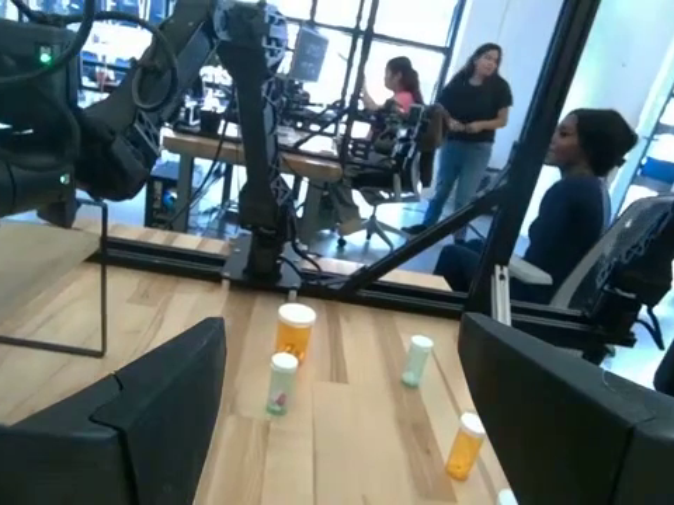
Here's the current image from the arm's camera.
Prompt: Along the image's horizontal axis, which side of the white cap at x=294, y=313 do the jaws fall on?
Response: right

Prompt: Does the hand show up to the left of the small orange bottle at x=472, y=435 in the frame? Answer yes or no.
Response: yes

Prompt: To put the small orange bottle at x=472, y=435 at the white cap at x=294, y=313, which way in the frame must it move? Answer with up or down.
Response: up

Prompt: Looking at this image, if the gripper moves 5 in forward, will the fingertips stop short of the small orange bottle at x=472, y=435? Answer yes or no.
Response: yes

